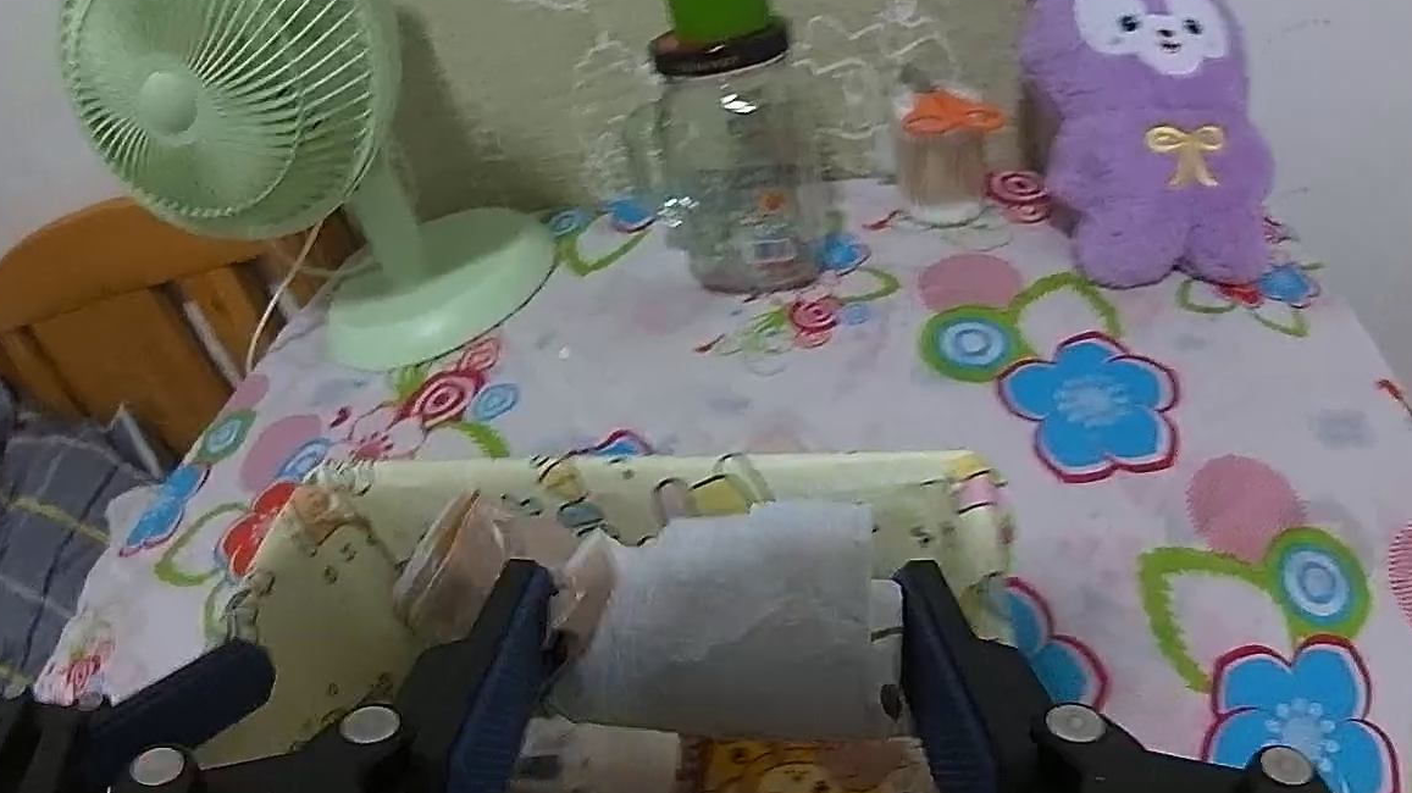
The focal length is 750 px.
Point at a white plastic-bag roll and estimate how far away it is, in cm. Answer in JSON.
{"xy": [756, 622], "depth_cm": 10.3}
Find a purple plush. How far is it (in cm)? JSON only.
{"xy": [1162, 166], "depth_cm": 31.8}
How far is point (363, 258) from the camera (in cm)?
56.7
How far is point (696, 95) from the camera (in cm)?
34.6
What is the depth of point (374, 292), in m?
0.47
